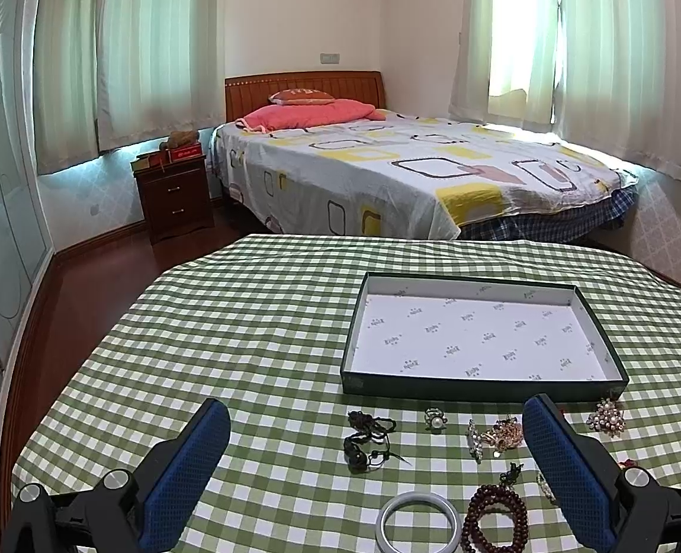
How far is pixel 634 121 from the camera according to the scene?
1.197 m

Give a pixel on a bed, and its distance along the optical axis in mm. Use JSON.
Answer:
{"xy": [402, 171], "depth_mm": 944}

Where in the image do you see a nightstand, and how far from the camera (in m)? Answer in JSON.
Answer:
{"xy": [174, 195], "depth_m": 2.046}

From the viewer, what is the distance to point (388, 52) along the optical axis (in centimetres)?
265.9

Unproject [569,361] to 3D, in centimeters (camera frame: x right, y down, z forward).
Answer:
(28.8, 10.5, 38.5)

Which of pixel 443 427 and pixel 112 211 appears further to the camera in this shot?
pixel 112 211

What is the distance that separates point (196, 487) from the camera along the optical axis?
0.273 feet

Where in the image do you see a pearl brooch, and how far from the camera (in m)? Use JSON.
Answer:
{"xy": [606, 418], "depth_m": 0.290}

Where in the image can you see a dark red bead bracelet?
(494, 523)

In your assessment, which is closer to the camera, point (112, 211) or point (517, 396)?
point (517, 396)

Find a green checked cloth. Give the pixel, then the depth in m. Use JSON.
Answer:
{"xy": [266, 354], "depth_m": 0.440}

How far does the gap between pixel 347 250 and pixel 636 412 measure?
21.37 inches

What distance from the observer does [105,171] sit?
6.639 feet

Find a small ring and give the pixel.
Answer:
(436, 420)

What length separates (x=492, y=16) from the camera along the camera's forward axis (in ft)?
5.508

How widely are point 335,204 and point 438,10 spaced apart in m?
2.107

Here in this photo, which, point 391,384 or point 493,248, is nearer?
point 391,384

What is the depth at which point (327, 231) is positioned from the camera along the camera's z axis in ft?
3.931

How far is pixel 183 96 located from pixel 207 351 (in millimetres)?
2265

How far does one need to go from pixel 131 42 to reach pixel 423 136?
1.951 meters

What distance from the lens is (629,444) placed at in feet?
0.863

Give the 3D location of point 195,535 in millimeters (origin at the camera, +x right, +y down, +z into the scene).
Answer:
(-131, 215, 233)

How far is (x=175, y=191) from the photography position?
6.706 ft
